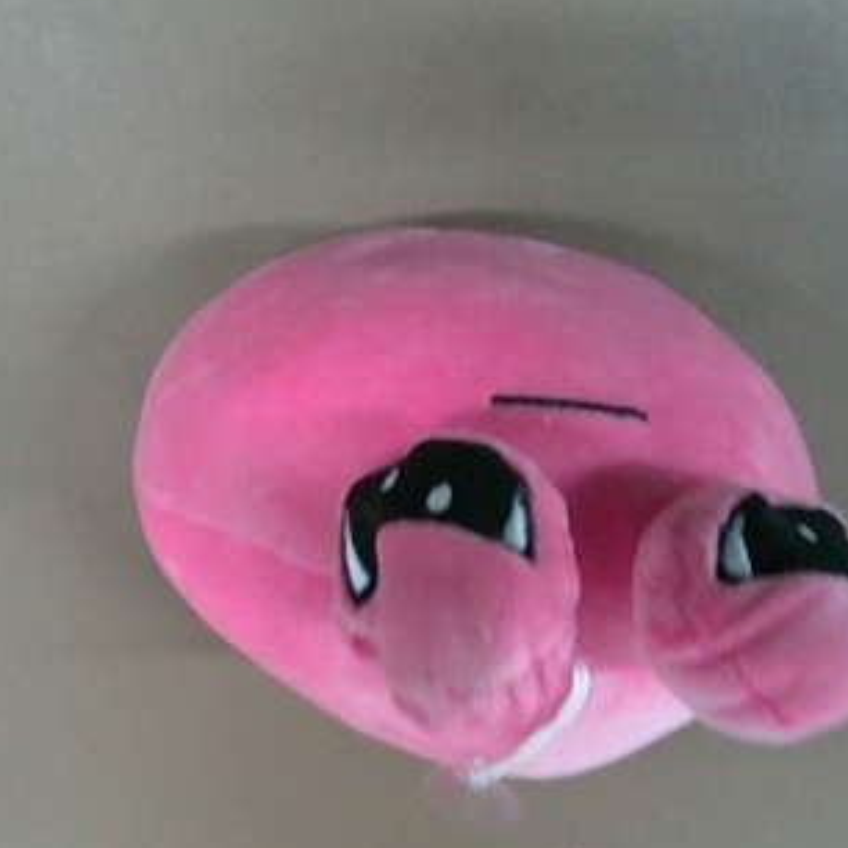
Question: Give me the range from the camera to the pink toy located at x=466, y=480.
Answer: 200 millimeters

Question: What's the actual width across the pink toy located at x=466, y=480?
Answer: 165 millimeters

